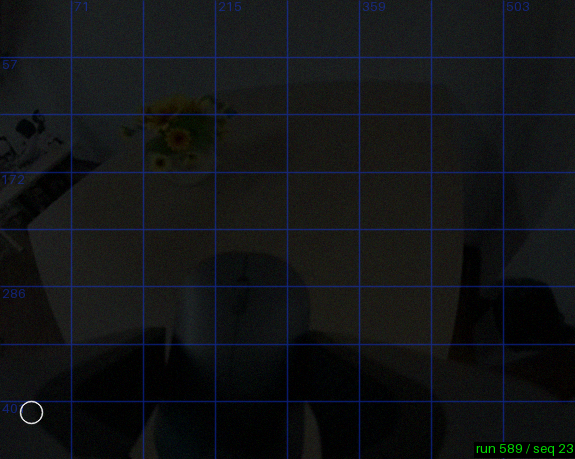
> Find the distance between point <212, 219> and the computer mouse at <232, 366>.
around 11.9 in
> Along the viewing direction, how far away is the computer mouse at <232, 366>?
around 2.9 in
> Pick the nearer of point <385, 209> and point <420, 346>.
point <420, 346>
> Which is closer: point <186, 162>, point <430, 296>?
point <430, 296>
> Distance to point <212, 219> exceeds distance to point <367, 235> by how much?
around 2.6 in
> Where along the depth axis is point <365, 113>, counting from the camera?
around 20.5 in
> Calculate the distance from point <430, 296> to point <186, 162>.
around 15.1 in
